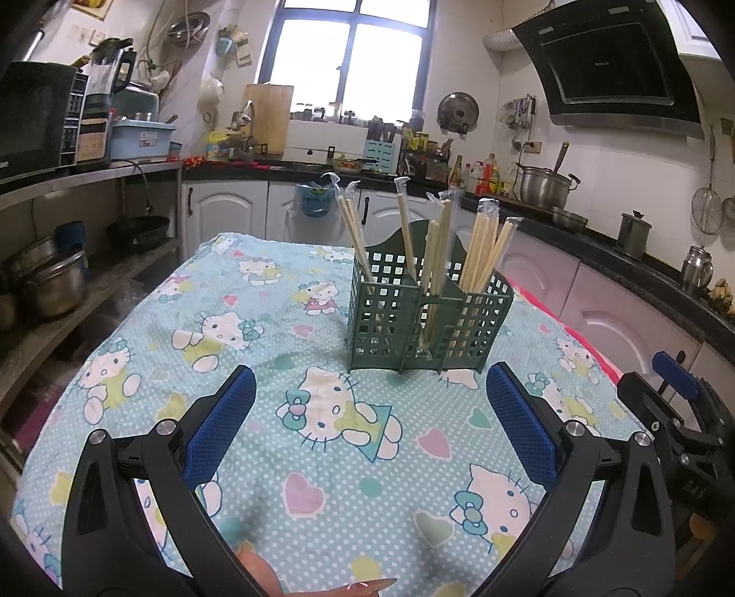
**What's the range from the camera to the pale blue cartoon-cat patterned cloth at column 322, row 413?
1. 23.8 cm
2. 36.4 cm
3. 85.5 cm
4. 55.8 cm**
1.

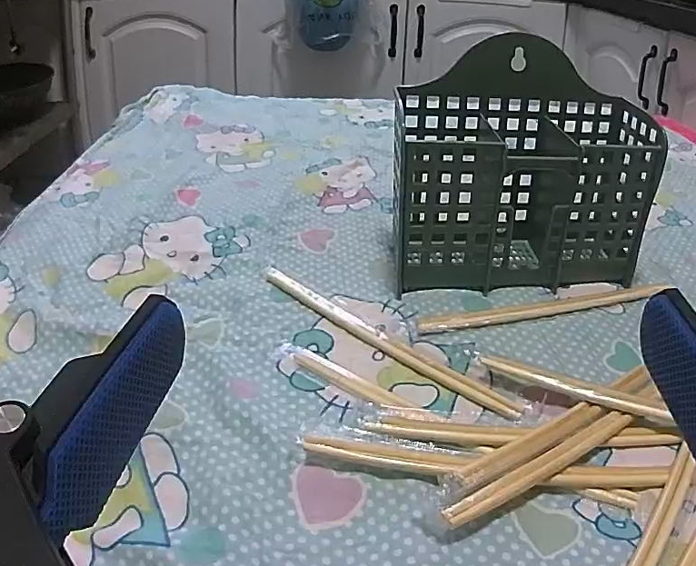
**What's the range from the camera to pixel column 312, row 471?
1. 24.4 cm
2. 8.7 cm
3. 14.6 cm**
1.

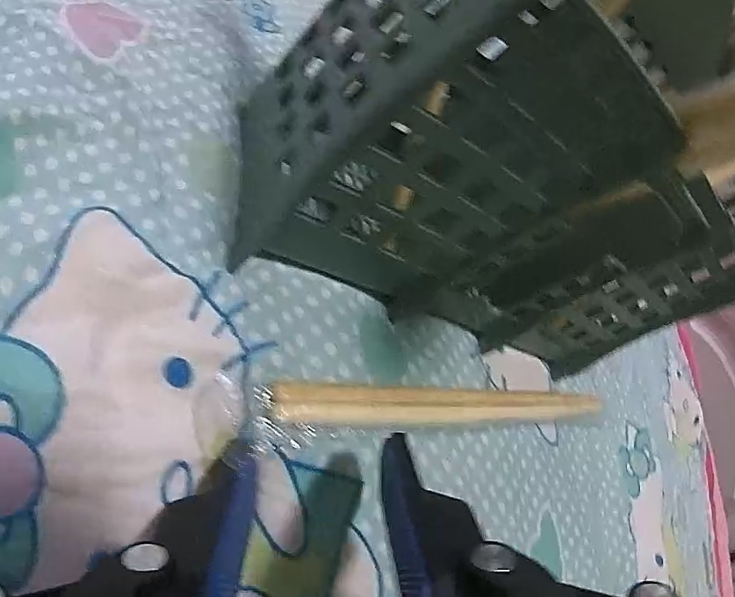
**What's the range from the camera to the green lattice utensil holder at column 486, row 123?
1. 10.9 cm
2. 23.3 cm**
1.

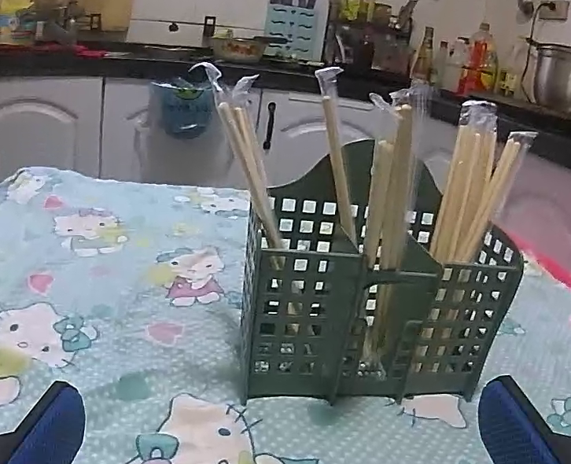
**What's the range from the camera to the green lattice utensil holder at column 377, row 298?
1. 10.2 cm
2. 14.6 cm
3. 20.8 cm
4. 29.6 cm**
4.

